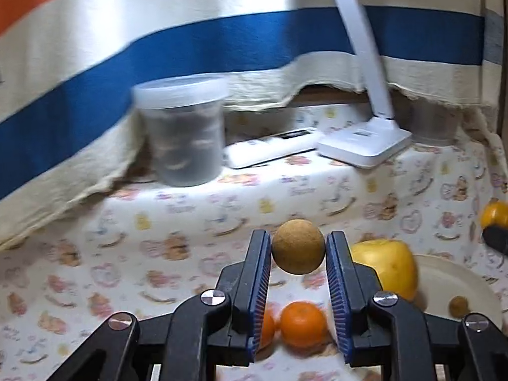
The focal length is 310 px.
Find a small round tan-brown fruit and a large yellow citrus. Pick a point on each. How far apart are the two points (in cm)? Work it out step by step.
Small round tan-brown fruit: pixel (297, 244), depth ≈ 11.7 cm
Large yellow citrus: pixel (389, 258), depth ≈ 28.2 cm
Difference in the image plane ≈ 11.2 cm
Depth difference = 28.2 − 11.7 = 16.5 cm
Straight-line distance = √(difference in the image plane² + depth difference²) = √(11.2² + 16.5²) = 19.9 cm
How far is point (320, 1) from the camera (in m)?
0.384
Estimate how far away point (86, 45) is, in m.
0.212
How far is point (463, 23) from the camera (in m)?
0.300
